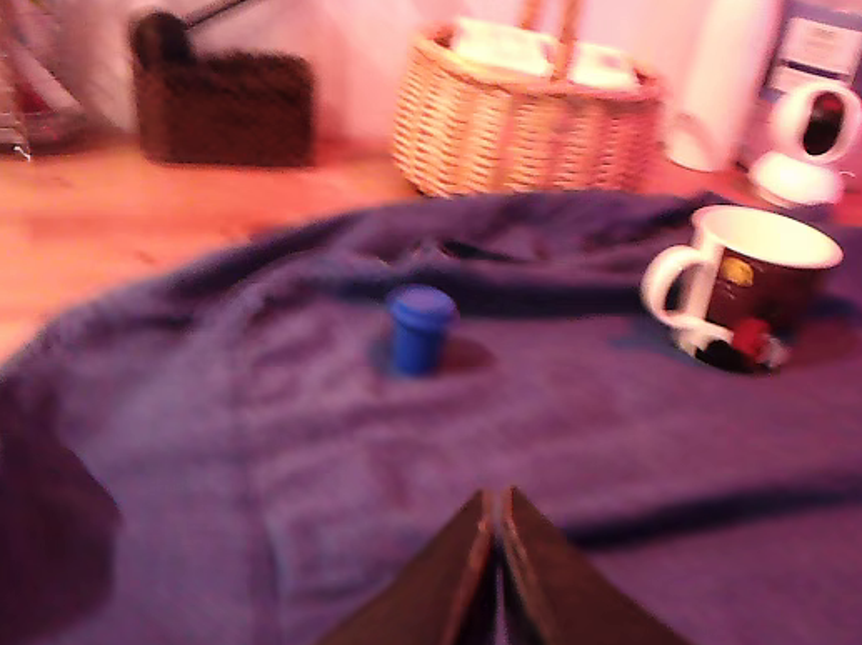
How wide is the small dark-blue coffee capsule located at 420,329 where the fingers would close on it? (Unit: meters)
About 0.030 meters.
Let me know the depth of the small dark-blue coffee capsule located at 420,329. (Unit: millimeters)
About 391 millimeters.
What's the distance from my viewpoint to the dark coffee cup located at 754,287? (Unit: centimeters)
About 43.5 centimeters.
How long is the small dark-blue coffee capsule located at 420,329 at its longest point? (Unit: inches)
About 1.9 inches.
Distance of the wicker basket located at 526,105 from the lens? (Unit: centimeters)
About 55.3 centimeters.
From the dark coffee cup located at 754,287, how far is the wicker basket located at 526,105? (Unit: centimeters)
About 22.2 centimeters.
